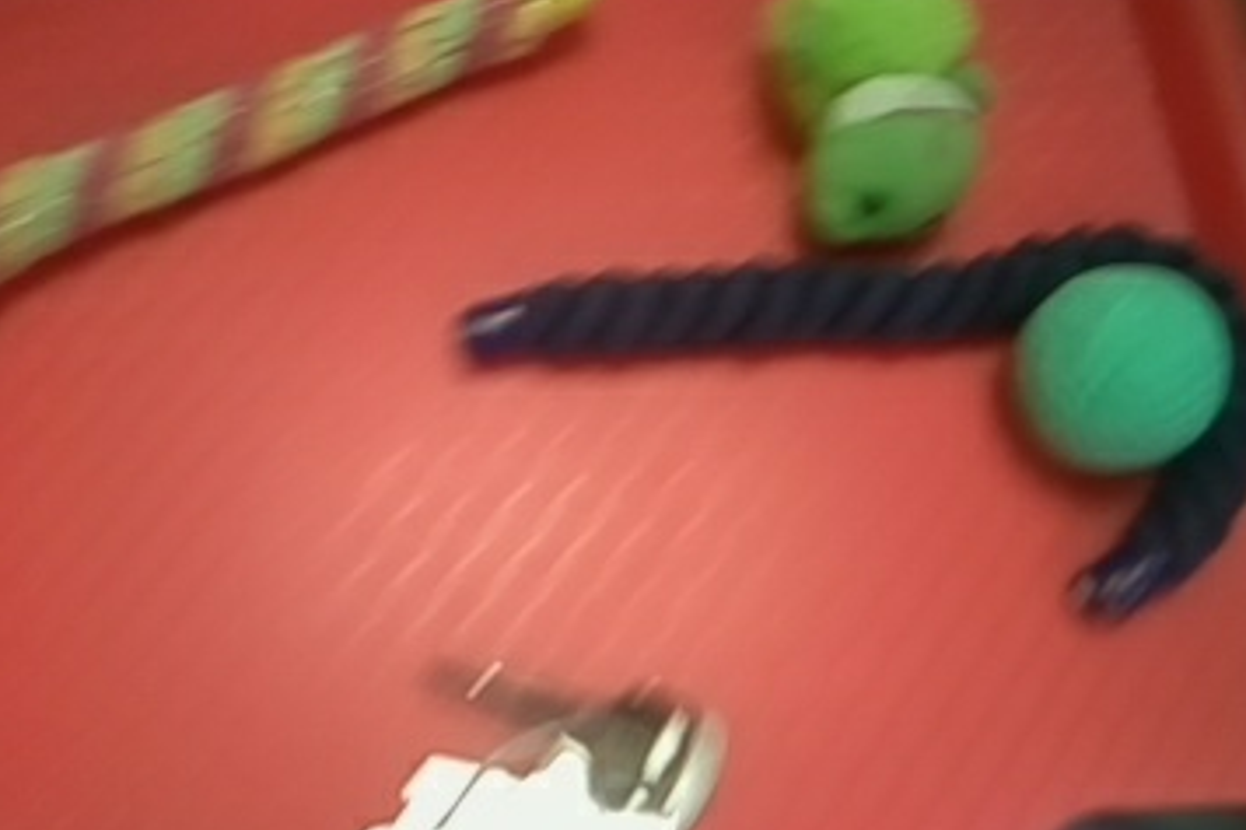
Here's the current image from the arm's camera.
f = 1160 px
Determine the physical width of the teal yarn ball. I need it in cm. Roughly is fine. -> Looks like 4 centimeters.
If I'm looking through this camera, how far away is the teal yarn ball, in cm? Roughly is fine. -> Depth: 22 centimeters.
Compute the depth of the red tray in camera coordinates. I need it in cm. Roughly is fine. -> Its depth is about 24 centimeters.
